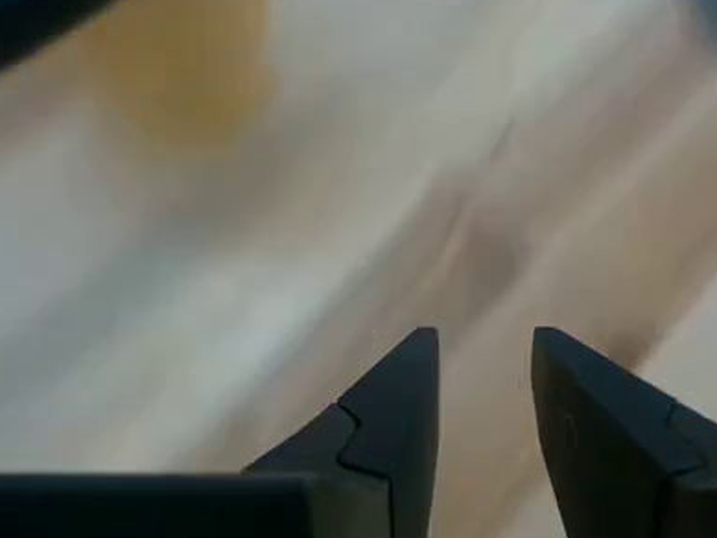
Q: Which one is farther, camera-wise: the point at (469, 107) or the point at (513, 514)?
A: My answer is the point at (469, 107).
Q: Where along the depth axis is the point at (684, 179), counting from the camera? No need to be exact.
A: That's 19 cm.
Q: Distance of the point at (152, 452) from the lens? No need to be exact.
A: It's roughly 17 cm from the lens.
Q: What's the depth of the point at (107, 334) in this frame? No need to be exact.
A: Estimated at 18 cm.
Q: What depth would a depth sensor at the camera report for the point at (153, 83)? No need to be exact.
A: Somewhere near 18 cm.
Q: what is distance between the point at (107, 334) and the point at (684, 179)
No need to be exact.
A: approx 19 cm
